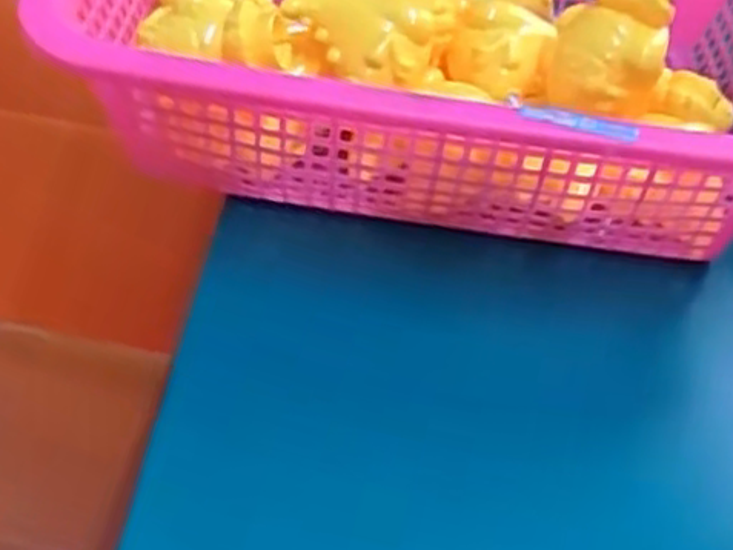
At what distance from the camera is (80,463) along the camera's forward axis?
507 mm

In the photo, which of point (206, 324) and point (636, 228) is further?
point (206, 324)

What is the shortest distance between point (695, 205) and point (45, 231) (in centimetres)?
66.3

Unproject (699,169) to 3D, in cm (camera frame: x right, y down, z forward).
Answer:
(13.2, -4.1, 39.2)

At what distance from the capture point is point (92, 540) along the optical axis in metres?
0.516

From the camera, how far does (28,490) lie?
513 mm

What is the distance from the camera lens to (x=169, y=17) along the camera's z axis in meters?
0.406

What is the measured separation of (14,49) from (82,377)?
0.434m

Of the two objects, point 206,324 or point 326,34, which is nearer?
point 326,34

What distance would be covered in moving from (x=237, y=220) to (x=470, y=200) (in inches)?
4.58

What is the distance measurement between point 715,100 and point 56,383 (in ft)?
1.129

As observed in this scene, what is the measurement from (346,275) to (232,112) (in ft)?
0.363

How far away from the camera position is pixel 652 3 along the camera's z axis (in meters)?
0.411

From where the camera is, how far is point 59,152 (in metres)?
0.865

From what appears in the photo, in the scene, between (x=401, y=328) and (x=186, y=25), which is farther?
(x=401, y=328)

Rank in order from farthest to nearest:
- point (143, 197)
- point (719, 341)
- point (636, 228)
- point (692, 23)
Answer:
point (143, 197), point (692, 23), point (719, 341), point (636, 228)

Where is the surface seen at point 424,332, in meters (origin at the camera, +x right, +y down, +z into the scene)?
(0.029, 0.029, 0.493)

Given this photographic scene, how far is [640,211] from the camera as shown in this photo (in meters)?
0.427

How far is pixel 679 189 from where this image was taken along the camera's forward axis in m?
0.409

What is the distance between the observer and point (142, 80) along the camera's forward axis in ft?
1.261

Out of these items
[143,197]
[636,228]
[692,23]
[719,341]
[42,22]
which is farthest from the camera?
[143,197]

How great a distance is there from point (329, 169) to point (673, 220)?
0.151 meters

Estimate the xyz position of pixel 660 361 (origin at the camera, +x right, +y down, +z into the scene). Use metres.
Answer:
(0.143, 0.043, 0.478)
